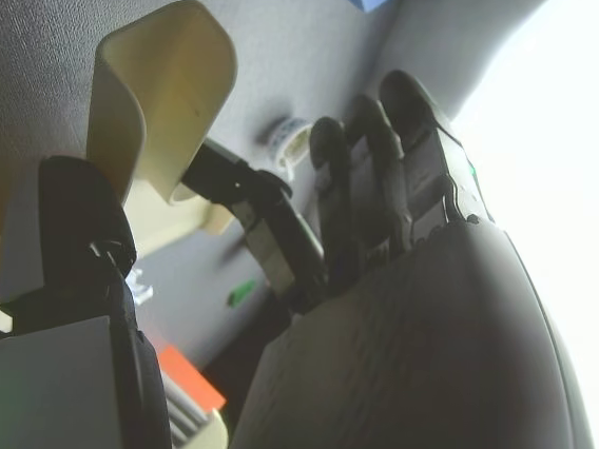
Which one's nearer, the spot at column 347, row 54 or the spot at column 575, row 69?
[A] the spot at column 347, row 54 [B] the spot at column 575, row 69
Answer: B
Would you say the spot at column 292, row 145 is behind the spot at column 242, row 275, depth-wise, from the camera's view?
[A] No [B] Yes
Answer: A
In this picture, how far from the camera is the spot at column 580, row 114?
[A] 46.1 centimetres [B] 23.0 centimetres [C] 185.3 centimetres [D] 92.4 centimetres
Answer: B
